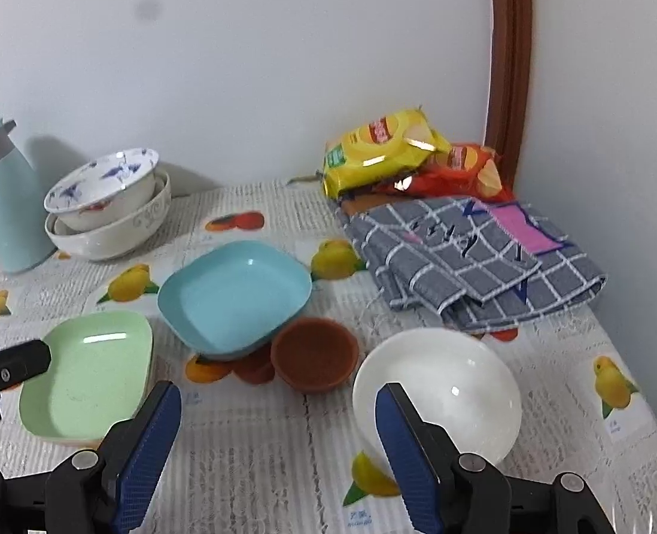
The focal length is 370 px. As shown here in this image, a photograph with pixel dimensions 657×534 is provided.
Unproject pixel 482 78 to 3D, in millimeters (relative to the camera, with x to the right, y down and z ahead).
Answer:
(298, -353, 586)

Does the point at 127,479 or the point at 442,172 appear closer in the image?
the point at 127,479

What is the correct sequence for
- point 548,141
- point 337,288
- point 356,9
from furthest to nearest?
1. point 548,141
2. point 356,9
3. point 337,288

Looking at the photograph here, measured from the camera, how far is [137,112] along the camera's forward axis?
0.493 meters

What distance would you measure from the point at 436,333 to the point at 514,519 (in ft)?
0.718

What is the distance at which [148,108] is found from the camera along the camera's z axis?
1.620 ft

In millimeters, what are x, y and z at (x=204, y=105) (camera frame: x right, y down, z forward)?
(-186, -259, 518)

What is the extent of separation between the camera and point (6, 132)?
0.364 metres

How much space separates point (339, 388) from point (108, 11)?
0.599 m

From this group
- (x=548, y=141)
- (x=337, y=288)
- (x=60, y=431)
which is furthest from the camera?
(x=548, y=141)

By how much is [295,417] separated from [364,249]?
20.4 cm

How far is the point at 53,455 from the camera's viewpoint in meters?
0.230

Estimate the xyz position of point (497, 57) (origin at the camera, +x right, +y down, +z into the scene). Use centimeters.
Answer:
(32.0, -38.2, 54.6)

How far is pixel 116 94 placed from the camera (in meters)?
0.463

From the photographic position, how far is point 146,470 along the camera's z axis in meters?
0.070

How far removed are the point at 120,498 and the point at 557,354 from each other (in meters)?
0.387

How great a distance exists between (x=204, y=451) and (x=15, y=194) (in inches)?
18.23

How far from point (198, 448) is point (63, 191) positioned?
440mm

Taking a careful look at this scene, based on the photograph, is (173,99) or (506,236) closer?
(506,236)

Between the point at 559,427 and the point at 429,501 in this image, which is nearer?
the point at 429,501

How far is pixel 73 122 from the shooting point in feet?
1.520

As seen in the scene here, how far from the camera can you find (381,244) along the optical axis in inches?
14.91

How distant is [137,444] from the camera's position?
0.070 meters
